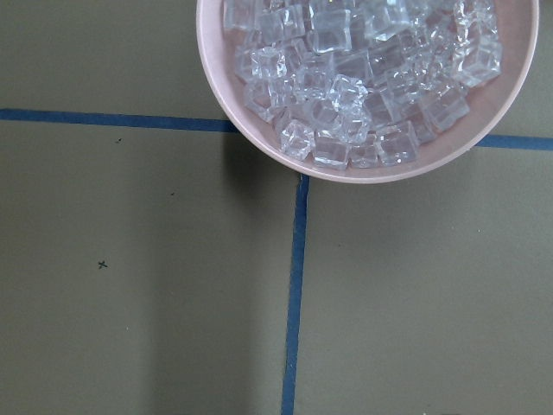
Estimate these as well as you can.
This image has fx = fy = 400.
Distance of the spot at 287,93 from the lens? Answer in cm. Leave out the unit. 28
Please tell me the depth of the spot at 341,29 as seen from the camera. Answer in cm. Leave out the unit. 27
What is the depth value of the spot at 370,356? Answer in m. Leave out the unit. 0.33
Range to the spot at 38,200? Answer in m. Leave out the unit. 0.35
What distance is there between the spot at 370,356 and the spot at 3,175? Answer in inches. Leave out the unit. 14
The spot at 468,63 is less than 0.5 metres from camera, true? yep
